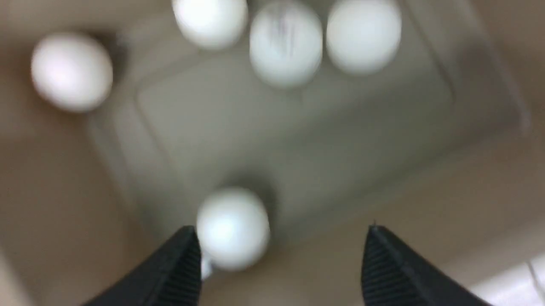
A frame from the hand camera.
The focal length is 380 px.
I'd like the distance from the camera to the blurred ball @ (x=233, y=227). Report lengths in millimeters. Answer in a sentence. The blurred ball @ (x=233, y=227) sits 193 millimeters from the camera.
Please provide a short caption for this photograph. Blurry view into a shallow container
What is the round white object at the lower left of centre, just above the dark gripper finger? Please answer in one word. Ball
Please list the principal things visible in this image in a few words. White balls, brown box or tray, dark gripper fingers
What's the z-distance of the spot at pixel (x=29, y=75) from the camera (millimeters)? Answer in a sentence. The camera is separated from the spot at pixel (x=29, y=75) by 190 millimeters.
